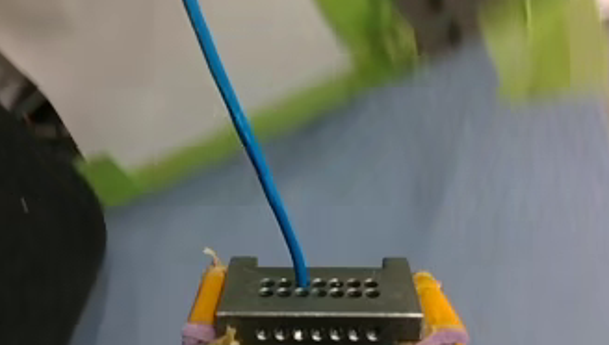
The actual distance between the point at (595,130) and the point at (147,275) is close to 47.5 centimetres.
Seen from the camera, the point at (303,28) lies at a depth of 39.7 centimetres.
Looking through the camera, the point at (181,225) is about 58.7 centimetres away.
